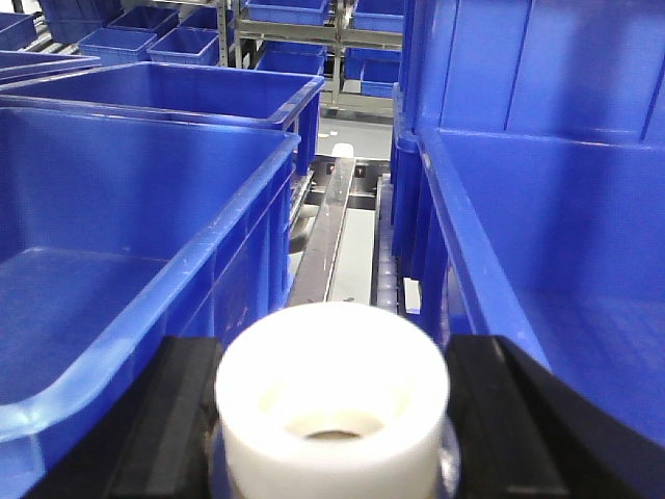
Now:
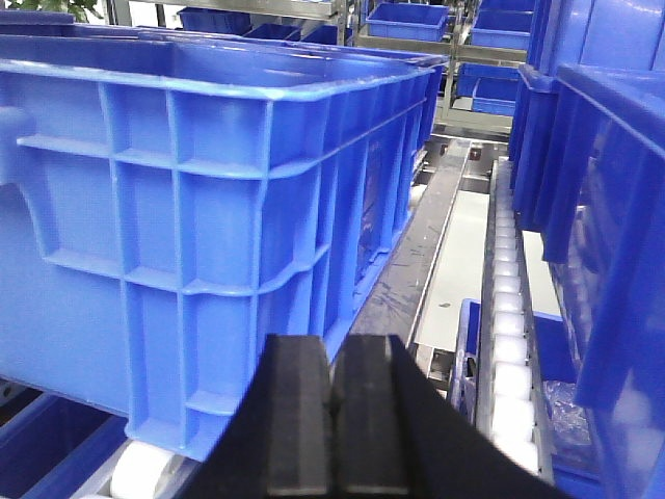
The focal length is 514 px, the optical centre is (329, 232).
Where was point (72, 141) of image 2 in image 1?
out of view
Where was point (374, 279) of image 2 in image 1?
hidden
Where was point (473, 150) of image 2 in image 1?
[358, 168]
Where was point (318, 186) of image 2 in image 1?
hidden
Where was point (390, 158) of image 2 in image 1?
[258, 255]
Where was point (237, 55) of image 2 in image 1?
[85, 121]
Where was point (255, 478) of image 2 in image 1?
on the gripper
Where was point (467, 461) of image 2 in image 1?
on the gripper
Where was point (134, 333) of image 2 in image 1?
out of view
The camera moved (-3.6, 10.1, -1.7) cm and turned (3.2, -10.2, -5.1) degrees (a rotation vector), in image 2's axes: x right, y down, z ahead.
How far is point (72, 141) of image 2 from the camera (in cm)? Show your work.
Match in image 1: out of view, so can't triangulate
Depth ≈ 20.6 cm
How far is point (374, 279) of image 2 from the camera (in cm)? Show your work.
Match in image 1: hidden, so can't triangulate
Depth ≈ 42.6 cm
